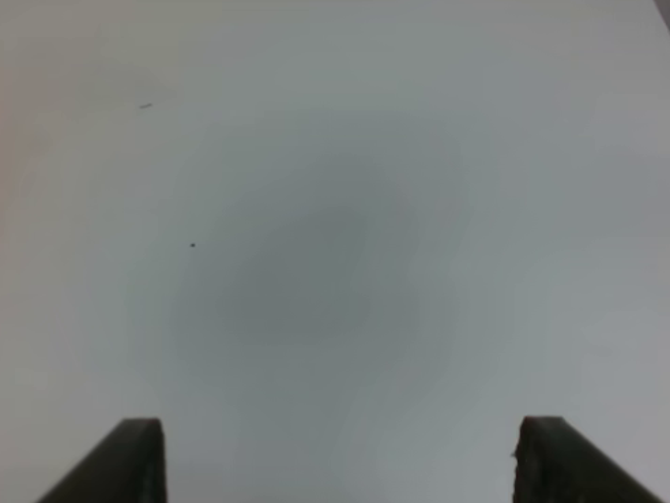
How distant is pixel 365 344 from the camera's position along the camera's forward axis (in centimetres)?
42.6

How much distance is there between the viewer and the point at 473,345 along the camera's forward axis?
1.387 feet

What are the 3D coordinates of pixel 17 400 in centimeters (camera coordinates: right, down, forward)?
(-16.1, 7.5, 41.7)

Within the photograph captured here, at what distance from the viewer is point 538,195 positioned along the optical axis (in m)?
0.480

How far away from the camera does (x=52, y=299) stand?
17.82 inches

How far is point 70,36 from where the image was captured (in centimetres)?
58.8

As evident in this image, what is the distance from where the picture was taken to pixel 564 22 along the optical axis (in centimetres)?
56.8

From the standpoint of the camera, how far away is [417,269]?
0.452 metres

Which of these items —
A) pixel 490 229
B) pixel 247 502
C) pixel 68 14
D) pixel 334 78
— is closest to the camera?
pixel 247 502

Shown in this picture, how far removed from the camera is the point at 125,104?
0.542 meters

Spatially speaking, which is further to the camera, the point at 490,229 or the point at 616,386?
the point at 490,229

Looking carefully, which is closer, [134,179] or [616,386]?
[616,386]

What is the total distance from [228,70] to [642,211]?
0.276m

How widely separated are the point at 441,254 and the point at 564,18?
0.711ft

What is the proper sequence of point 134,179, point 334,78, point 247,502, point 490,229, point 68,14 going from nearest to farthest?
1. point 247,502
2. point 490,229
3. point 134,179
4. point 334,78
5. point 68,14

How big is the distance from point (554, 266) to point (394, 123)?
139 millimetres

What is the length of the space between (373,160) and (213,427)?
192mm

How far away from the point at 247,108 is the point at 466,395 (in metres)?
0.240

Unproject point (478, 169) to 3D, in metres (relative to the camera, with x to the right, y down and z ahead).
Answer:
(0.085, -0.048, 0.494)

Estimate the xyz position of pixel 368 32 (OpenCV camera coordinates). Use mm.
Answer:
(23, -150, 573)

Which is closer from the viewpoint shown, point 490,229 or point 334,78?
point 490,229

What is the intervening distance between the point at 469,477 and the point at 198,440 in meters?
0.129

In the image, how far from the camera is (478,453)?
0.388 m
